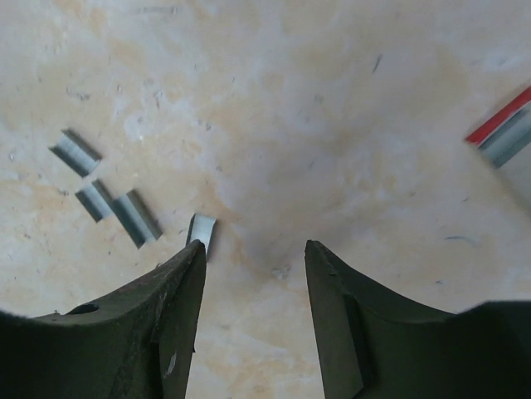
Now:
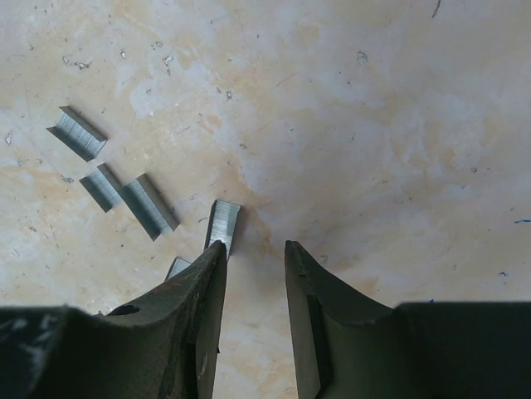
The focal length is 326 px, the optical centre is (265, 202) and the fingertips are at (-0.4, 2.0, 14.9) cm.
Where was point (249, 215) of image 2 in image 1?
[223, 228]
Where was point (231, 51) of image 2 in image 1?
[211, 90]
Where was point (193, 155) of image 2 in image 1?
[176, 174]
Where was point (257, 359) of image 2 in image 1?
[228, 359]
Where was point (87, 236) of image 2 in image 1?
[78, 244]
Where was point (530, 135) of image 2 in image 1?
[453, 168]
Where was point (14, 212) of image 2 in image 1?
[11, 220]
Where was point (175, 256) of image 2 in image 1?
[157, 263]
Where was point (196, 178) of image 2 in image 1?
[178, 194]
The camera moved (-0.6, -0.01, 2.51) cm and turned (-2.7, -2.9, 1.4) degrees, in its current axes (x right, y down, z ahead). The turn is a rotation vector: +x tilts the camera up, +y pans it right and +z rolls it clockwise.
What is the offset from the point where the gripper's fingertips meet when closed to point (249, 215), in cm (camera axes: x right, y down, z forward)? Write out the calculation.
Same point in image 1: (223, 228)
Lens distortion: small
With the camera's turn undone = (223, 228) rotated by (2.7, 2.9, -1.4) degrees = (240, 213)
Parallax in x = 240 - 249 = -9 px, too small to triangulate
Depth ≈ 15.5 cm
Right of the camera = (x - centre x) × depth / focal length = (249 - 265) × 15.5 / 326 = -0.8 cm
Down from the camera = (y - centre y) × depth / focal length = (215 - 202) × 15.5 / 326 = 0.6 cm
From the fingertips = (right, down, depth) - fingertips = (-0.8, 0.6, 15.5) - (-0.4, 2.0, 14.9) = (-0.4, -1.4, 0.6) cm
Between the fingers? maybe
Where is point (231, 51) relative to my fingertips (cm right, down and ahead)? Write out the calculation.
Same point in image 1: (211, 90)
Lens distortion: small
With the camera's turn undone = (211, 90) rotated by (2.7, 2.9, -1.4) degrees = (224, 75)
Parallax in y = 75 - 51 = 24 px
Pixels from centre = 75 - 202 = -127 px
Depth = (focal length × move down - pixels from centre × move ahead) / parallax = (326 × (-0.01) - (-127) × 2.51) / 24 = (-3.26 - (-318.77)) / 24 = 315.51 / 24 = 13.1 cm
Right of the camera = (x - centre x) × depth / focal length = (231 - 265) × 13.1 / 326 = -1.4 cm
Down from the camera = (y - centre y) × depth / focal length = (51 - 202) × 13.1 / 326 = -6.1 cm
From the fingertips = (right, down, depth) - fingertips = (-1.4, -6.1, 13.1) - (-0.4, 2.0, 14.9) = (-1.0, -8.1, -1.8) cm
Between the fingers? no
